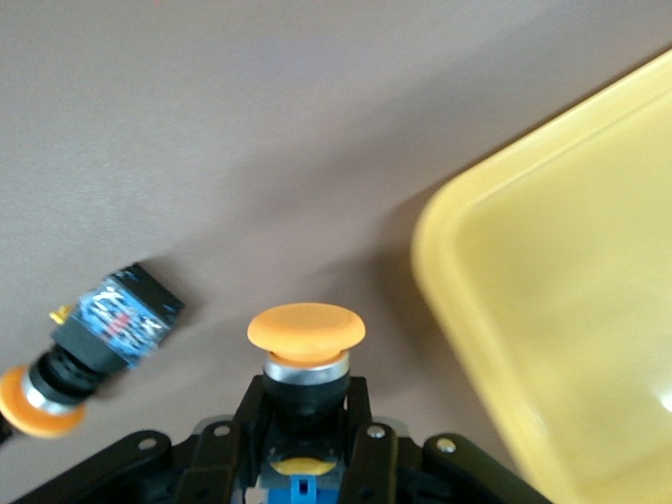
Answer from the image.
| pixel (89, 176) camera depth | 7 in |
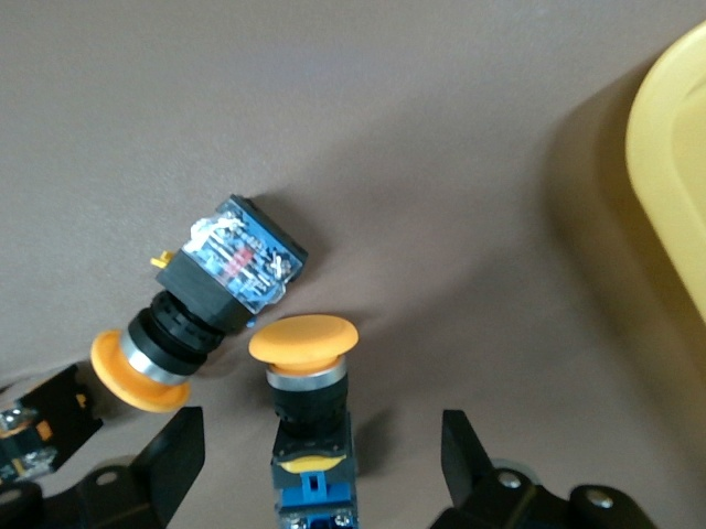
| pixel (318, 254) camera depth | 7 in |
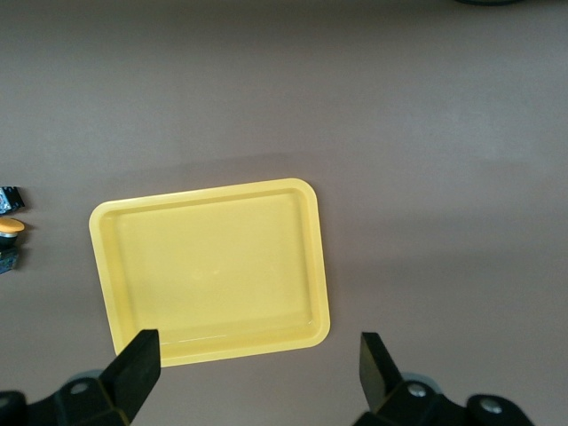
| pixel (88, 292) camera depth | 21 in |
